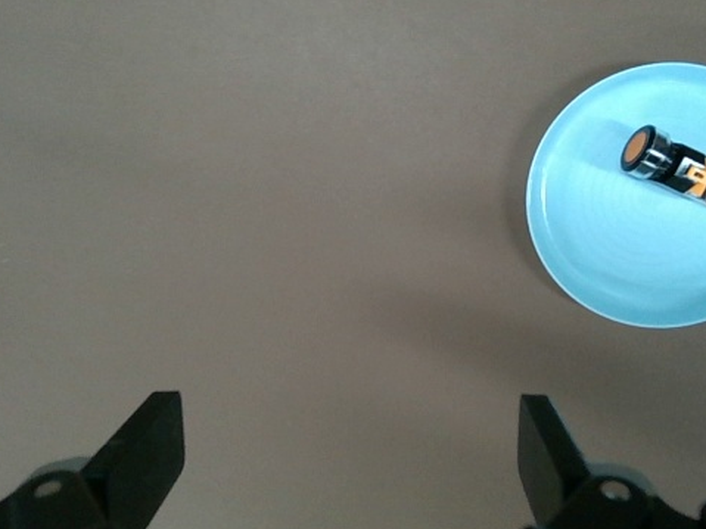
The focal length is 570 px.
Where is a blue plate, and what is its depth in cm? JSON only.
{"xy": [638, 251], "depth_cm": 41.6}
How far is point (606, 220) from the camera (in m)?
0.417
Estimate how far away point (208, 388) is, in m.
0.489
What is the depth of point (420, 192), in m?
0.440
